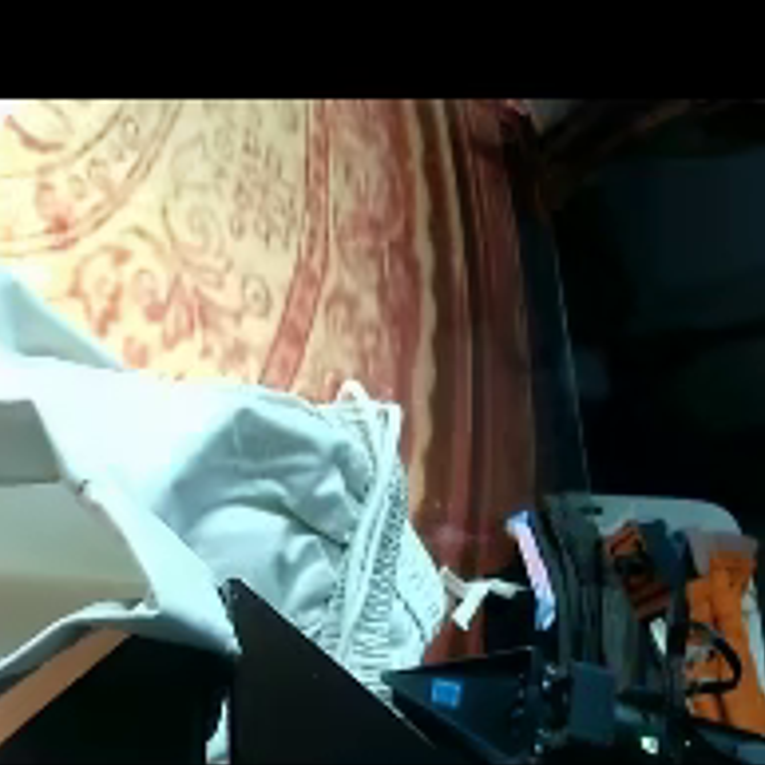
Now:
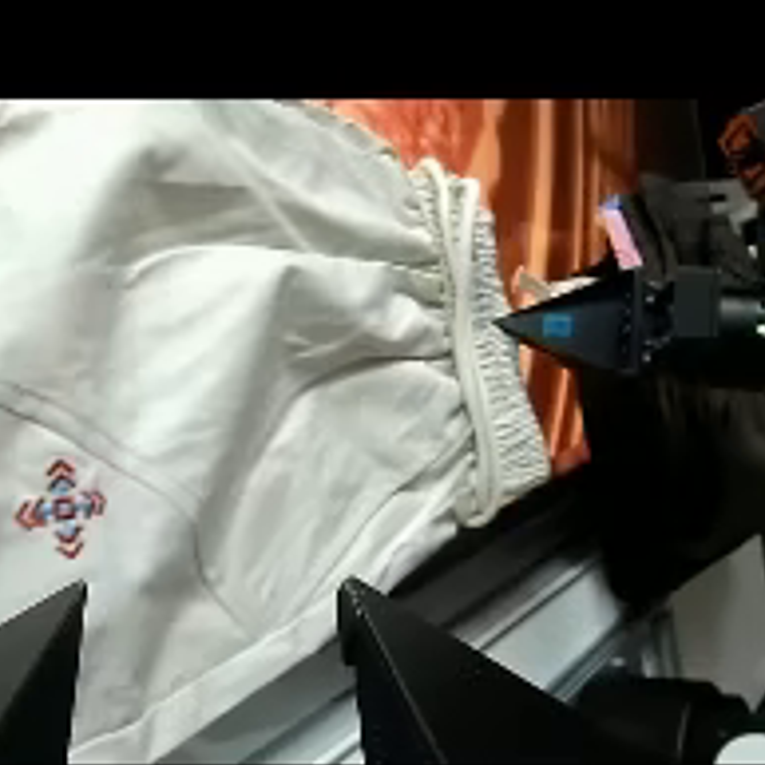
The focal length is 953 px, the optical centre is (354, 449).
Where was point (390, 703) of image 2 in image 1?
on the gripper
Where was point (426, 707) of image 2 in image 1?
on the gripper
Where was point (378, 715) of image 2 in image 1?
on the gripper
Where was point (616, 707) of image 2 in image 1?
out of view
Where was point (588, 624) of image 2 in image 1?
out of view
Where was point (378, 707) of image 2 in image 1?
on the gripper
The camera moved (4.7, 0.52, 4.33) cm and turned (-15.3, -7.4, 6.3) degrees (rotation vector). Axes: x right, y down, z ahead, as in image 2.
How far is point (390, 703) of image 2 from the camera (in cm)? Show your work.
In image 1: it moves with the camera, so can't triangulate
Depth by eye ≈ 13.3 cm
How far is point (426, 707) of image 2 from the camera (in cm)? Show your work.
In image 1: it moves with the camera, so can't triangulate
Depth by eye ≈ 11.8 cm
